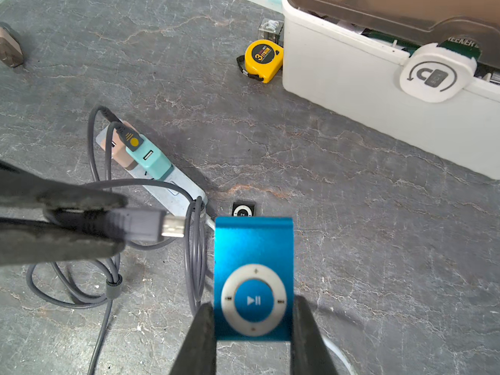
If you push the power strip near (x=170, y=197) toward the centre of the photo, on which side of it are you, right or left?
Left
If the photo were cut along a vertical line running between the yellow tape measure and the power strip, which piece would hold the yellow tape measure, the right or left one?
Right
